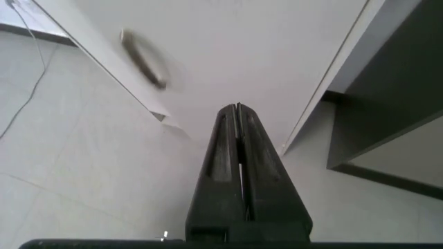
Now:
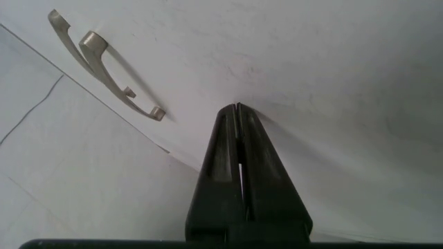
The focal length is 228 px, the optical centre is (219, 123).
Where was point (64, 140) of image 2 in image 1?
[59, 131]
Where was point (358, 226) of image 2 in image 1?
[304, 83]
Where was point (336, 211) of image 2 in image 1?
[289, 73]
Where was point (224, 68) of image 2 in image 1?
out of view
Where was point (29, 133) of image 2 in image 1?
[21, 133]
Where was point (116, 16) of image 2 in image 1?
out of view
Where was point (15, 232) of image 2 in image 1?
[32, 220]
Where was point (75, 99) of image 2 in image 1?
[61, 94]
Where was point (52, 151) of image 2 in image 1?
[50, 144]
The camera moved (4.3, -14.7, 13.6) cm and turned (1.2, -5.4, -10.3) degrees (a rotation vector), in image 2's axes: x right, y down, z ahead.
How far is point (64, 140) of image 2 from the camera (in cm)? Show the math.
Match in image 1: (59, 131)
Lens distortion: small
With the camera's turn undone = (59, 131) rotated by (-1.2, 5.4, 10.3) degrees = (90, 110)
Parallax in y = 110 - 140 = -30 px
Pixels from centre = 110 - 123 = -13 px
Depth = (focal length × move down - pixels from centre × move ahead) / parallax = (228 × (-14.7) - (-13) × 13.6) / (-30) = (-3351.6 - (-176.8)) / (-30) = -3174.8 / (-30) = 105.8 cm
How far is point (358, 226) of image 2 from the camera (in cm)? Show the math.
Match in image 1: (304, 83)
Lens distortion: small
With the camera's turn undone = (304, 83) rotated by (-1.2, 5.4, 10.3) degrees = (335, 105)
Parallax in y = 105 - 226 = -121 px
Pixels from centre = 105 - 123 = -18 px
Depth = (focal length × move down - pixels from centre × move ahead) / parallax = (228 × (-14.7) - (-18) × 13.6) / (-121) = (-3351.6 - (-244.8)) / (-121) = -3106.8 / (-121) = 25.7 cm
